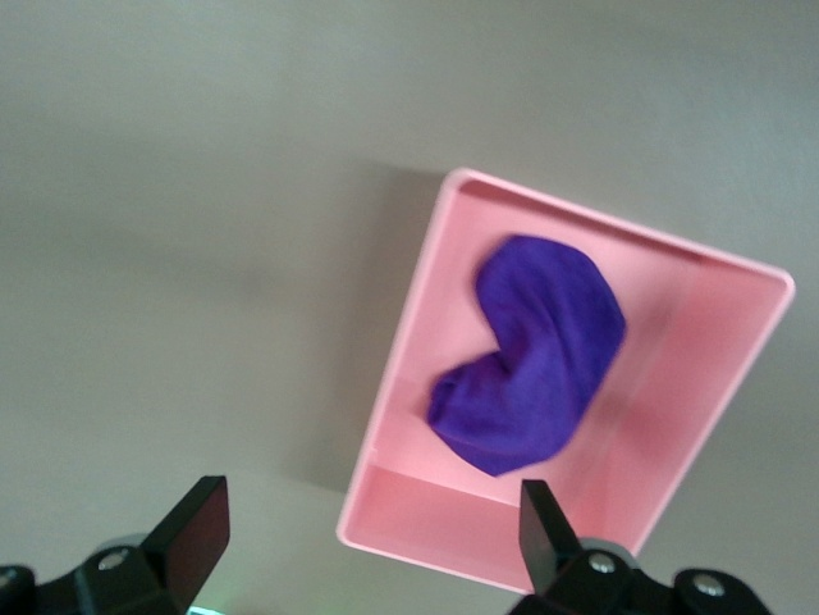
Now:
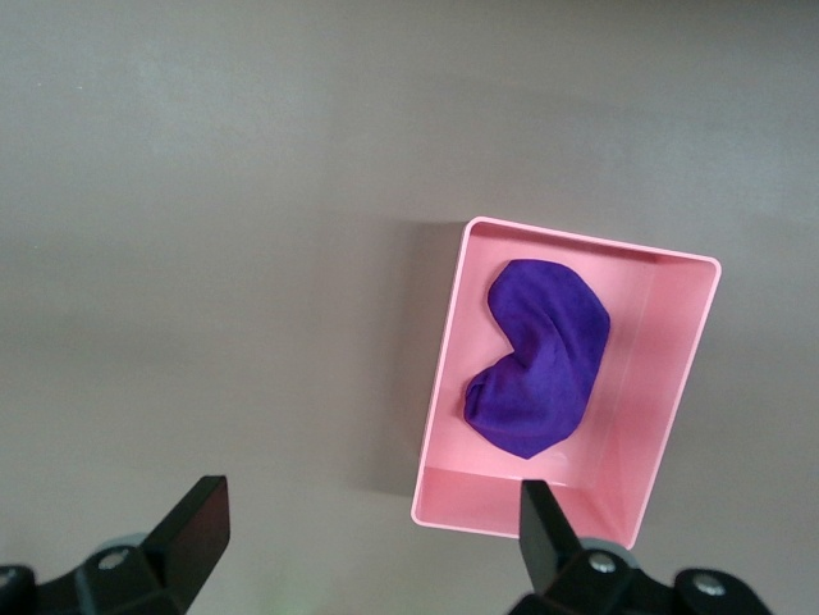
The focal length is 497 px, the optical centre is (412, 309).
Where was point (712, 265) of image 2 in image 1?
[781, 282]
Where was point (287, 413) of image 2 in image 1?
[214, 381]
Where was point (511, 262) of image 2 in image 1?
[510, 235]
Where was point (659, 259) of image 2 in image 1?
[706, 261]
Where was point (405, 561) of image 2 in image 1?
[339, 563]
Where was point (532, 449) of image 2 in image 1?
[504, 467]
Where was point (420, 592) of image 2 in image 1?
[353, 597]
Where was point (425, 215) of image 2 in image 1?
[407, 159]
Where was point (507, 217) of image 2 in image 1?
[514, 175]
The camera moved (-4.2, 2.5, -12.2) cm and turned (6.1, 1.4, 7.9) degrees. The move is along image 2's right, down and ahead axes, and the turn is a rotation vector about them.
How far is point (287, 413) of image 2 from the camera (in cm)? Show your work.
In image 1: (214, 381)
Lens distortion: small
Corrected for the turn = (214, 381) rotated by (-6.1, -1.4, -7.9) degrees = (211, 466)
Shift in x = 211 - 287 = -76 px
Pixels from centre = 211 - 412 = -201 px
Depth = (focal length * move right - pixels from centre * move ahead) / shift = (497 * (-4.2) - (-201) * (-12.2)) / (-76) = (-2087.4 - 2452.2) / (-76) = -4539.6 / (-76) = 59.7 cm
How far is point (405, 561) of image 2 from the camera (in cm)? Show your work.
In image 1: (339, 563)
Lens distortion: small
Corrected for the turn = (339, 563) rotated by (-6.1, -1.4, -7.9) degrees = (363, 644)
Shift in y = 644 - 561 = 83 px
Pixels from centre = 644 - 309 = 335 px
Depth = (focal length * move down - pixels from centre * move ahead) / shift = (497 * 2.5 - 335 * (-12.2)) / 83 = (1242.5 - (-4087)) / 83 = 5329.5 / 83 = 64.2 cm
